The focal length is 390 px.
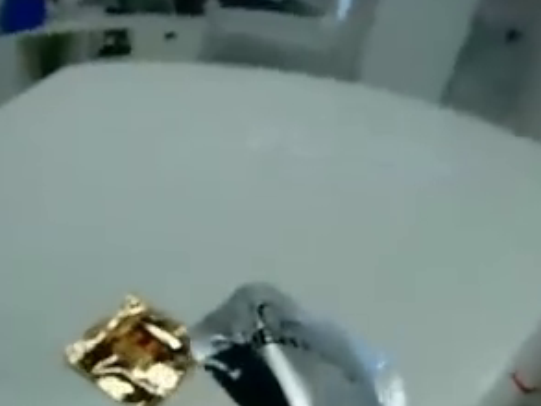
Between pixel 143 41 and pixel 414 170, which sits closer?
pixel 414 170

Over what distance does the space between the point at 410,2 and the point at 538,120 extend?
3.876 feet

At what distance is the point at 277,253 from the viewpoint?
30.0 centimetres

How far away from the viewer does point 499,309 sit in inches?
11.16

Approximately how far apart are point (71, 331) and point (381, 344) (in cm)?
19.6

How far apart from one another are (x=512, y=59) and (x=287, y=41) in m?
2.30

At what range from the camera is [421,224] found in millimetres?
386

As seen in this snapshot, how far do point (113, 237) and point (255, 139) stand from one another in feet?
0.86

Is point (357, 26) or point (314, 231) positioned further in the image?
point (357, 26)

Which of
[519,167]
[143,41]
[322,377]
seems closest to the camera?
[322,377]

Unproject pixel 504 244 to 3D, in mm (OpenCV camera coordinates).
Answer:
(265, 36, 389)

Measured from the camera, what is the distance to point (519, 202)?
52.8cm

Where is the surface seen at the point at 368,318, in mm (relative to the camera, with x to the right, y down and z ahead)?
(66, 77, 252)

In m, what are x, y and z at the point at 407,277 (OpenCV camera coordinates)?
(0.110, 0.058, 0.299)

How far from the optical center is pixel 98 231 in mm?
293

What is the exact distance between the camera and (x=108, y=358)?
0.19 metres

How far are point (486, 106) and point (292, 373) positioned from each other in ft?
10.60

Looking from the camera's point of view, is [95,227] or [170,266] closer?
[170,266]

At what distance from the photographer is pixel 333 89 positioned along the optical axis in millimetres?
900

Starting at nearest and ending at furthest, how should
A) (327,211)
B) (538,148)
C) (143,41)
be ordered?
(327,211), (538,148), (143,41)

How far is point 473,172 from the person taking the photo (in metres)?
0.58

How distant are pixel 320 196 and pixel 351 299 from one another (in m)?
0.15

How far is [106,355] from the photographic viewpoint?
195mm
